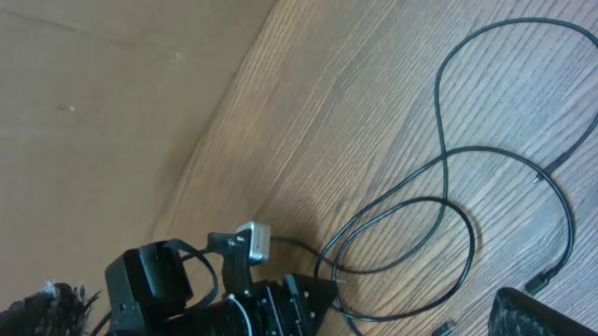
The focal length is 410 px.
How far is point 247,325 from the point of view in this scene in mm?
399

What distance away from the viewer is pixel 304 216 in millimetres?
569

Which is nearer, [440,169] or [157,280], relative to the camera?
[157,280]

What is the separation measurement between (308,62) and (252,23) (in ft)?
0.348

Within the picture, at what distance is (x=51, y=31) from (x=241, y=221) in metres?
0.355

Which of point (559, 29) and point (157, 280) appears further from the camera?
point (559, 29)

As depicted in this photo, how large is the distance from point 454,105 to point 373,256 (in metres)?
0.205

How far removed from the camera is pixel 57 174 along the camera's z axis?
53.6cm

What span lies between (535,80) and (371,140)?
0.609 feet

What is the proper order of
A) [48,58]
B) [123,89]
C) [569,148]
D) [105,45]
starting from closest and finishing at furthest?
[569,148] → [48,58] → [105,45] → [123,89]

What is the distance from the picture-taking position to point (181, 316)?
0.375 m

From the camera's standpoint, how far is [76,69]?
0.457 metres

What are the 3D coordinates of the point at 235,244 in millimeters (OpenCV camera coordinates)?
(-70, 82, 449)

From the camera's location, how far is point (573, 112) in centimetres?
39.8

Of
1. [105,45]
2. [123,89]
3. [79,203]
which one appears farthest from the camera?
[79,203]

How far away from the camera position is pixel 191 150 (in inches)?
26.92

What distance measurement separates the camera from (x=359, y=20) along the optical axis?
1.694 feet

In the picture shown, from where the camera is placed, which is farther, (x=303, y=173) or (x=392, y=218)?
(x=303, y=173)

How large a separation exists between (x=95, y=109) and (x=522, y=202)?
0.504 metres

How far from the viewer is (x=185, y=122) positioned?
63.1 cm

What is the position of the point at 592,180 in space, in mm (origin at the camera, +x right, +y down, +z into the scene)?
(277, 12, 392)

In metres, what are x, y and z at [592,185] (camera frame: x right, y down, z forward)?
(0.277, 0.017, 0.392)

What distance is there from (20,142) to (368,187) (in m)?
0.417
